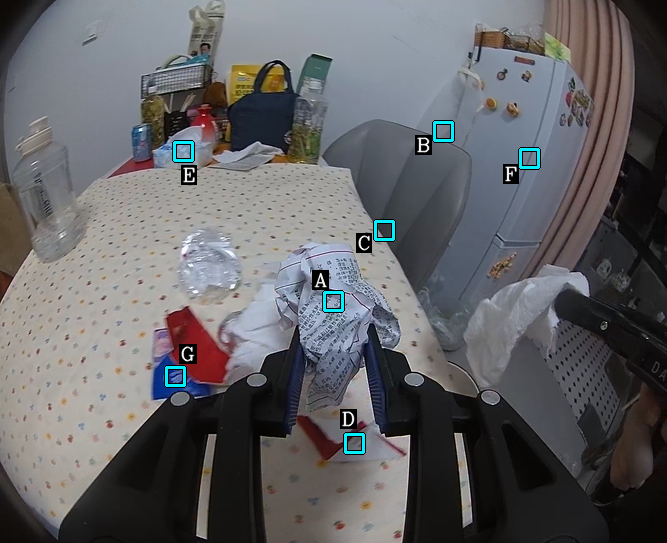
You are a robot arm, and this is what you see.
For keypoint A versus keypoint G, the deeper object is keypoint G.
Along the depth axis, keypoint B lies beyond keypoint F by 355 millimeters.
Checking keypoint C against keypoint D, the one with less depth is keypoint D.
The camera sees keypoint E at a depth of 484 millimeters.
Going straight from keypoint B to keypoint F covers 487 millimeters.
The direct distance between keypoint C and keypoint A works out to 695 millimeters.
